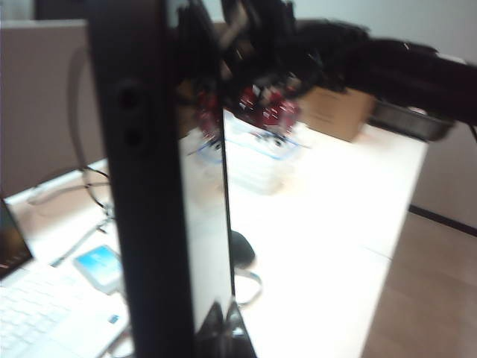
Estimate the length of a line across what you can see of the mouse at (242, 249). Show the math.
Actual size ≈ 6.5 cm
Edge pixels: (242, 235), (244, 268)
Apparent size = √((244 - 242)² + (268 - 235)²) = 33 px
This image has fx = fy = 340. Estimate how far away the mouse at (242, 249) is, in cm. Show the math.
Distance from the camera = focal length · actual size / apparent size = 340 · 6.5 / 33 = 67.0 cm
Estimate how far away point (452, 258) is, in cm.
198.8
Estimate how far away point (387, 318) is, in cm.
154.1
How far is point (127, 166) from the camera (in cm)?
6.7
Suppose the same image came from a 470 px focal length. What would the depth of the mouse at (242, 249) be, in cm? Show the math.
Distance from the camera = focal length · actual size / apparent size = 470 · 6.5 / 33 = 92.6 cm
